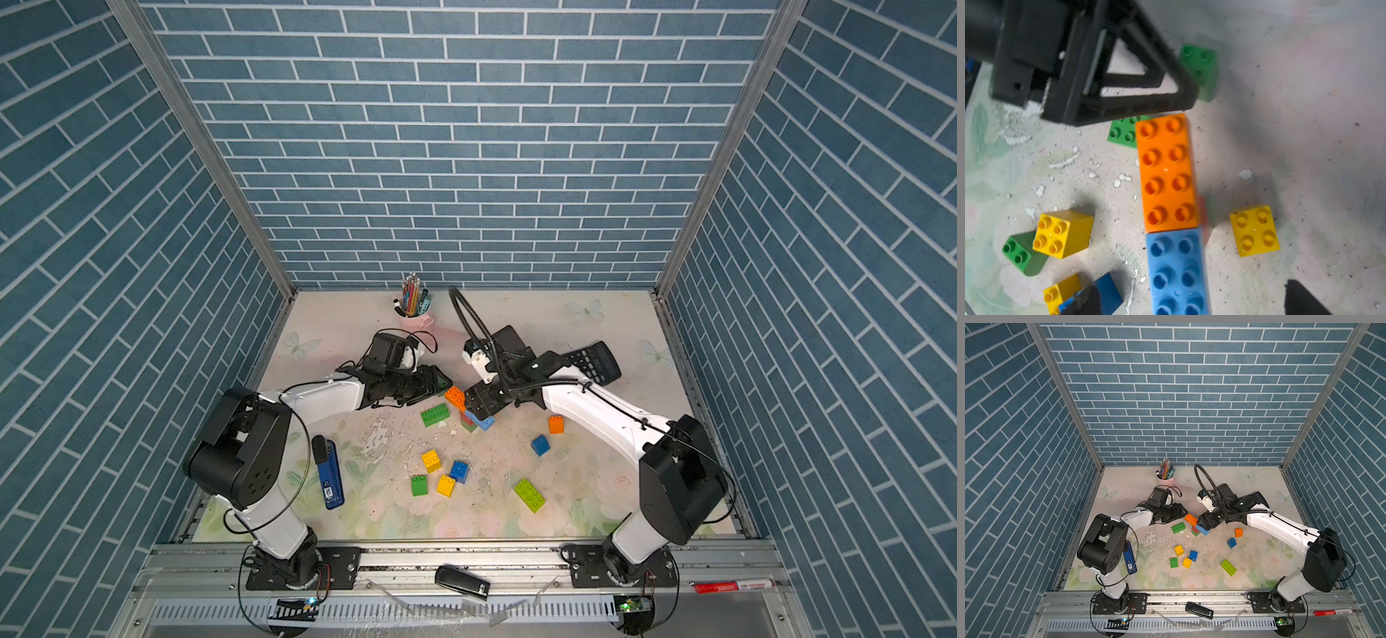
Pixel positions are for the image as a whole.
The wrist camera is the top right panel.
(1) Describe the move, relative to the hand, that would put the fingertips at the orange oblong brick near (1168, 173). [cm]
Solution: left: 1.2, up: 1.8, forward: 5.8
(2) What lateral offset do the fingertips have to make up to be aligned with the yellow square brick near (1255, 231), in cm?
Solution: right: 5.2
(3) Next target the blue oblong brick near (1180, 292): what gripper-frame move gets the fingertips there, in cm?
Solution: left: 0.4, down: 3.3, forward: 2.3
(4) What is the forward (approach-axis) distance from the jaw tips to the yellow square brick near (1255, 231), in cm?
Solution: 7.9
